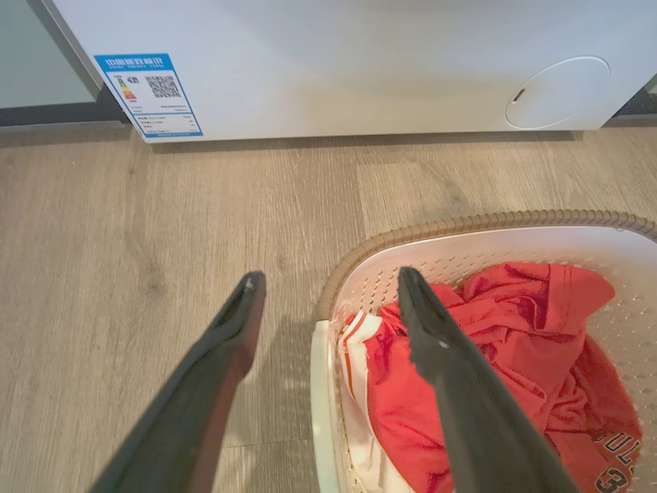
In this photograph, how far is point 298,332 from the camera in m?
0.353

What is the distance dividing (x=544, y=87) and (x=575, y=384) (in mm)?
313

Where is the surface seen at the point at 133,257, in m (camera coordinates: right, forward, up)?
(-0.220, 0.385, -0.013)

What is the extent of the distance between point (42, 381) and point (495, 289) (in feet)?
1.462

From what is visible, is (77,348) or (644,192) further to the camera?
(644,192)

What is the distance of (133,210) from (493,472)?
1.472 ft

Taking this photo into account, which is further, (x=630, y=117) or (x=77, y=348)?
(x=630, y=117)

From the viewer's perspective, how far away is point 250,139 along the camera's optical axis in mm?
413

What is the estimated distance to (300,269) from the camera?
381mm

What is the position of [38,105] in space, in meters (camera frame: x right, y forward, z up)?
(-0.310, 0.353, 0.151)

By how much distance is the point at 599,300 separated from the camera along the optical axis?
0.274 m

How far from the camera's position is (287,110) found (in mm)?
369

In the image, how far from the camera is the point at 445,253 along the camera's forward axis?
27.6cm

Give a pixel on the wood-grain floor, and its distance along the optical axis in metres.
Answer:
(42,240), 0.392 metres

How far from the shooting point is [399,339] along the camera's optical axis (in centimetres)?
29.8

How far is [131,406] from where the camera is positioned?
32.6 cm

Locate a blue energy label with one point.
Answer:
(148, 94)

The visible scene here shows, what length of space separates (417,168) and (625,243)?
0.244 metres
